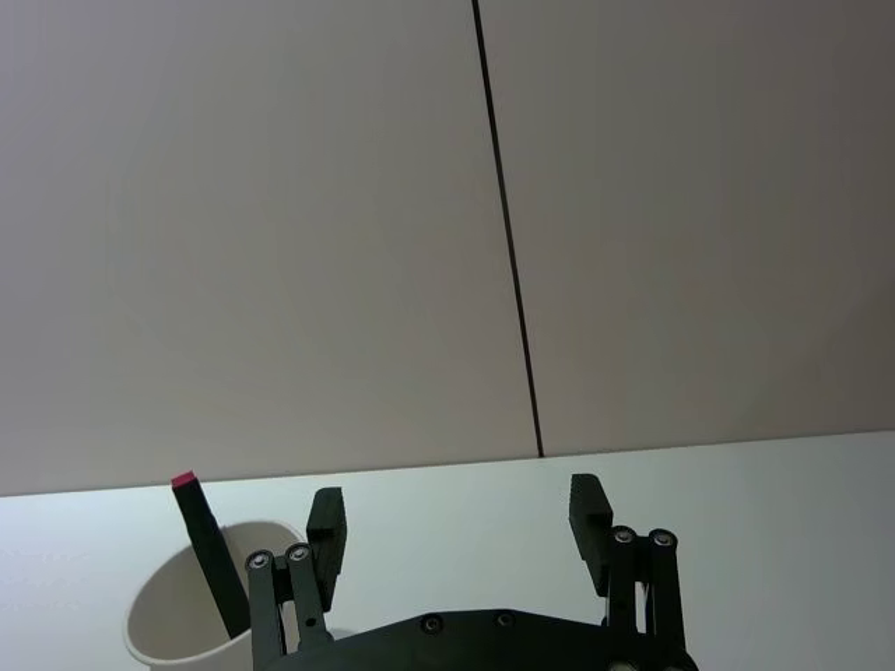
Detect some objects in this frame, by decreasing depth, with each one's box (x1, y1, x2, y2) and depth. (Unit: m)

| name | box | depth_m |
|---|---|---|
| black marker | [172, 471, 250, 639] | 0.295 |
| white cup | [124, 521, 302, 671] | 0.289 |

